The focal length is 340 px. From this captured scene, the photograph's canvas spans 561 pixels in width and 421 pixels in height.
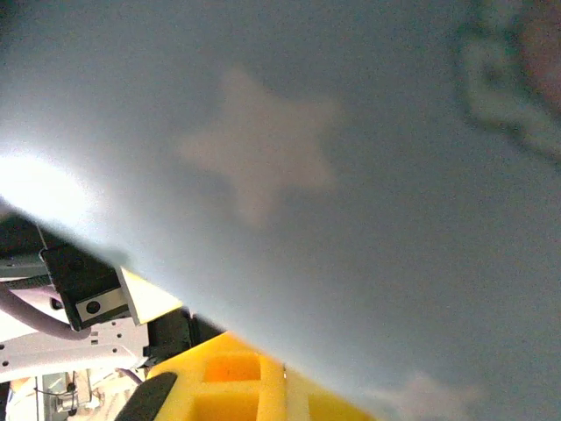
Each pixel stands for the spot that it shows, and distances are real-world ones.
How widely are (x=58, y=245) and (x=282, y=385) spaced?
0.127m

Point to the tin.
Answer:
[308,132]

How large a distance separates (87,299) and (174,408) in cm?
12.6

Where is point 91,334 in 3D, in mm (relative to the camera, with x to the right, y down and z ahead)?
(-235, 159, 430)

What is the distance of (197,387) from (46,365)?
1.473 feet

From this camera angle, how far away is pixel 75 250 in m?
0.149

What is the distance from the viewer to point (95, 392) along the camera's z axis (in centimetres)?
127.2

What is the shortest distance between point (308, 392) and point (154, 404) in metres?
0.025

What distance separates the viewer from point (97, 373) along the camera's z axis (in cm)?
127.6

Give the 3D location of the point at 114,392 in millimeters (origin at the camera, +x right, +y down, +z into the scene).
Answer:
(-635, 714, 1323)

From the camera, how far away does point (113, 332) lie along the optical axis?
44.4 cm

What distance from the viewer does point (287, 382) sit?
2.40 inches

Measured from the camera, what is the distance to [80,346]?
0.417 meters

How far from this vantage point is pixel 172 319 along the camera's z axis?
1.660 ft

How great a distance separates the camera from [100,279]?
0.158 metres
